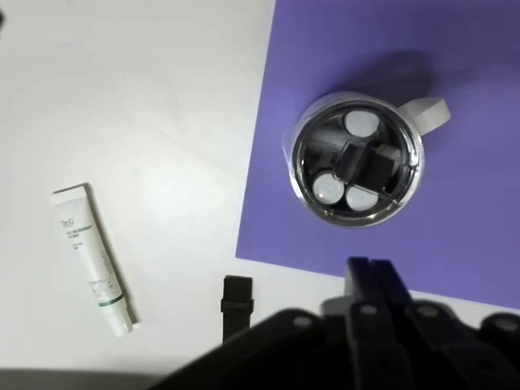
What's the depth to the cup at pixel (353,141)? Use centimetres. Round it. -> 31 centimetres
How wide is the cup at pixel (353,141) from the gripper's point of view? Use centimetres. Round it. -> 9 centimetres
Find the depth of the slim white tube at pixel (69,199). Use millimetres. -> 420 millimetres
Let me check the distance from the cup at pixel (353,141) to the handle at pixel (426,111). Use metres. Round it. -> 0.06 metres
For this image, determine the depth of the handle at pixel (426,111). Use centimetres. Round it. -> 32 centimetres
